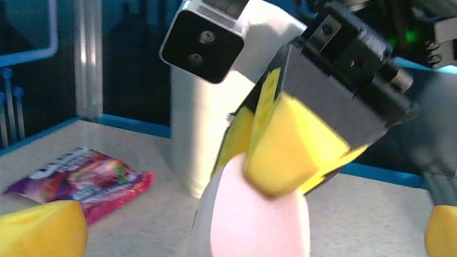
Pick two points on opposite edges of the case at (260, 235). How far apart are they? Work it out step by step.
Real size ≈ 4.4 cm
Opposite edges: (189, 235), (309, 235)
Size in the image = 309 - 189 = 120 px
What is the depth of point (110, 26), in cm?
78.4
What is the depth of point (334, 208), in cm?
54.5
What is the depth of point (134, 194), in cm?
50.7
